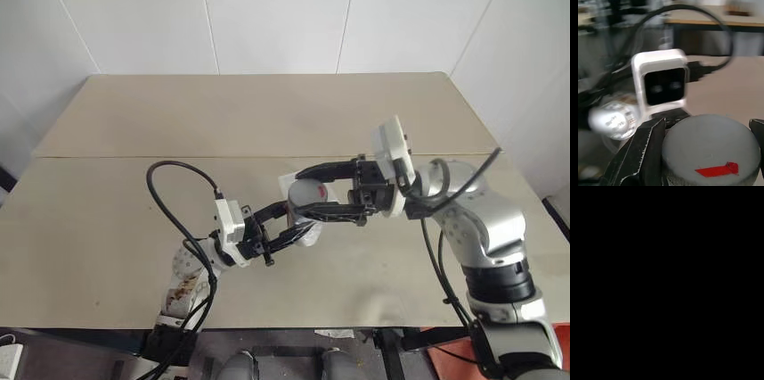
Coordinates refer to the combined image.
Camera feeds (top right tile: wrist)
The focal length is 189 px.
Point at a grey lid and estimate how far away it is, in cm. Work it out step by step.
Location: (710, 148)
Edges: (662, 156), (759, 156)
Apparent span = 759 - 662 = 97 px
Actual span ≈ 4.2 cm
Depth = focal length · actual span / apparent span = 189 · 4.2 / 97 = 8.2 cm
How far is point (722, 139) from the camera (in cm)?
9.0
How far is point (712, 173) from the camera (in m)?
0.075
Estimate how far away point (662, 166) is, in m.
0.084
